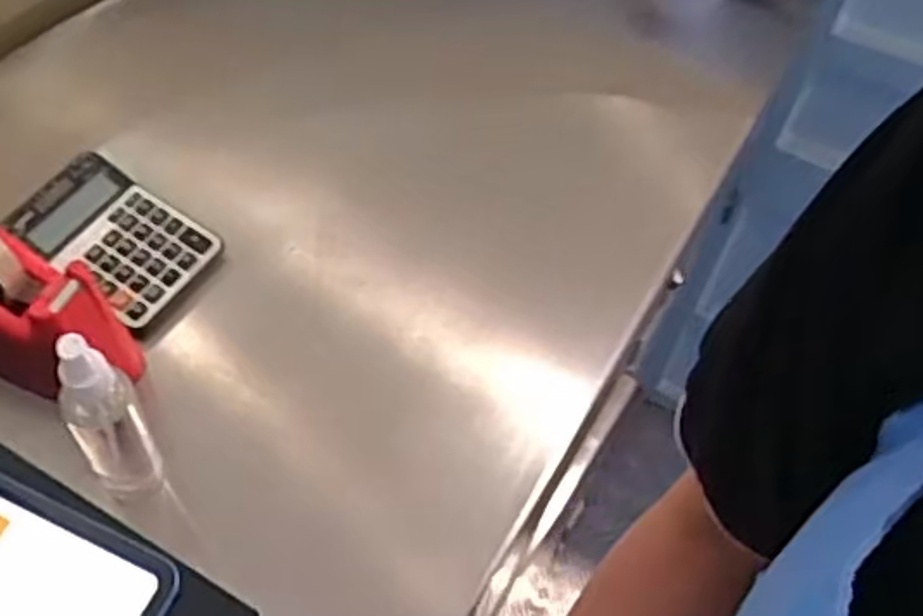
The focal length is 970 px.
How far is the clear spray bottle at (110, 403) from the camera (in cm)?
58.1
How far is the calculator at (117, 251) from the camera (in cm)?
74.4
